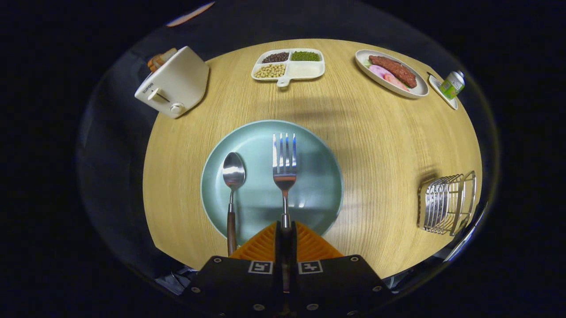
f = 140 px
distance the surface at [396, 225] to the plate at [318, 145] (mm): 197
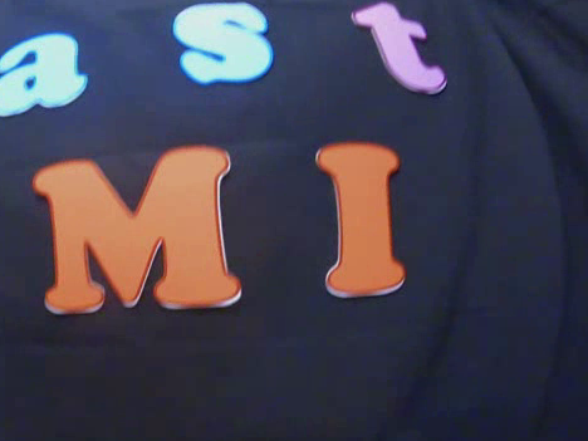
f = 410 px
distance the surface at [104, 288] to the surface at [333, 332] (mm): 420
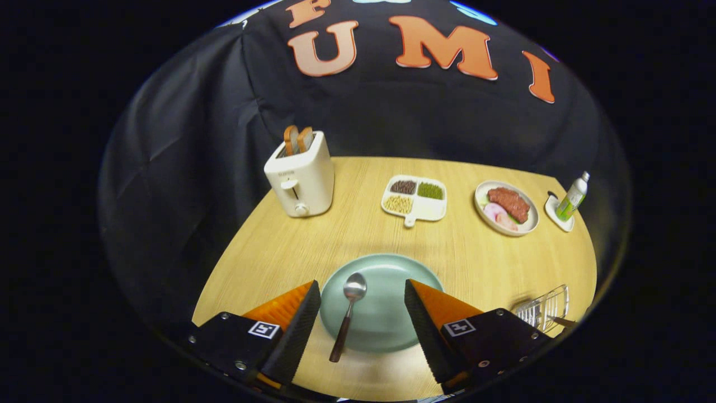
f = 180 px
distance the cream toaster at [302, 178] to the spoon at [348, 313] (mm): 297
